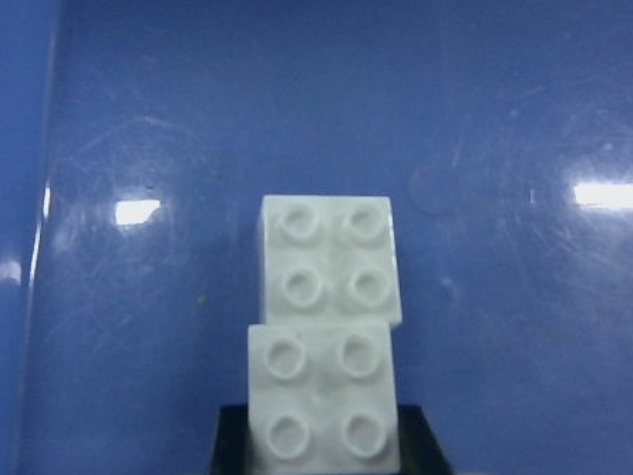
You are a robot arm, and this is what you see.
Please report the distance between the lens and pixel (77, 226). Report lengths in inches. roughly 6.7 in
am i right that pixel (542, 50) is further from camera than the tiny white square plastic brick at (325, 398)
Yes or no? yes
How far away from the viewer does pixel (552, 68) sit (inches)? roughly 8.3 in
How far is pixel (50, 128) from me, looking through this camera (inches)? roughly 7.0 in
